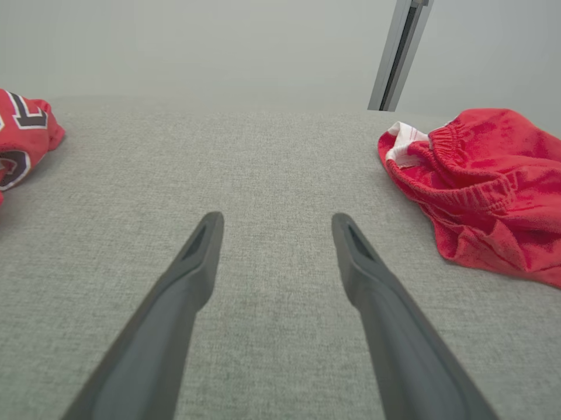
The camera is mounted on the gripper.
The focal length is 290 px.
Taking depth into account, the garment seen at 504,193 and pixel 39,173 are 0.325m apart.
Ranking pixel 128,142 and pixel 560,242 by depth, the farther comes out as pixel 128,142.
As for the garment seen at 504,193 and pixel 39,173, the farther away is pixel 39,173.
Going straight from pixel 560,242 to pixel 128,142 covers 0.327m.
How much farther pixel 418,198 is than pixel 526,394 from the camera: 0.075m.
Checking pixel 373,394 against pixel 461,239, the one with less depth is pixel 373,394.
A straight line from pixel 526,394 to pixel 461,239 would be 0.079m long.
